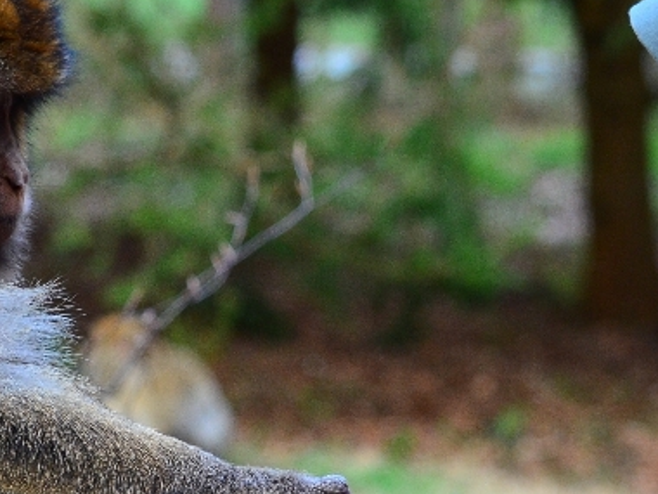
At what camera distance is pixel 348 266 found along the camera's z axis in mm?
11932

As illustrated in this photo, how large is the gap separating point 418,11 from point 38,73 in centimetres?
841

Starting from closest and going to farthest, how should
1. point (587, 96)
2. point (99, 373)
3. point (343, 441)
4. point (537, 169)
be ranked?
point (99, 373)
point (343, 441)
point (587, 96)
point (537, 169)

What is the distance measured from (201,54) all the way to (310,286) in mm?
2021

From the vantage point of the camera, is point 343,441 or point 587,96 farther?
point 587,96

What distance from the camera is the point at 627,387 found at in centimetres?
1210

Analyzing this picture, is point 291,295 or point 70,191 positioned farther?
point 291,295

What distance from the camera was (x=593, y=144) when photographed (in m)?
12.9

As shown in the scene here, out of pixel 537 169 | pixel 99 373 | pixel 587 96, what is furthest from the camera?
pixel 537 169

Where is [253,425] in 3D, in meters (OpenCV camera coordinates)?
(-0.53, 1.25, 10.77)

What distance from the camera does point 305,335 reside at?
12987 millimetres

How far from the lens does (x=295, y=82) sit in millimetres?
11136

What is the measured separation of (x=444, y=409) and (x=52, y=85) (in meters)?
8.52

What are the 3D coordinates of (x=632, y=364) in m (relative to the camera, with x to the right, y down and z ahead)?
(2.42, 0.95, 12.62)

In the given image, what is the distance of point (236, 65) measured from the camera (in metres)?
10.6

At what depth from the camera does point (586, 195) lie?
13367 millimetres

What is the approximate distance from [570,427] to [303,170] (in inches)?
272

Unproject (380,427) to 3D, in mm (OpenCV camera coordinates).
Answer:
(362, 1285, 11008)

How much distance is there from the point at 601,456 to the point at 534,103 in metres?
11.5

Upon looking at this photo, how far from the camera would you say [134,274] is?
11.5 meters

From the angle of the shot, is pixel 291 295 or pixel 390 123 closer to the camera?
pixel 390 123

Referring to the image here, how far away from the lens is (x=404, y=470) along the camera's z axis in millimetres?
9950

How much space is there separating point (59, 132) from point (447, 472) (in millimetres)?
4127
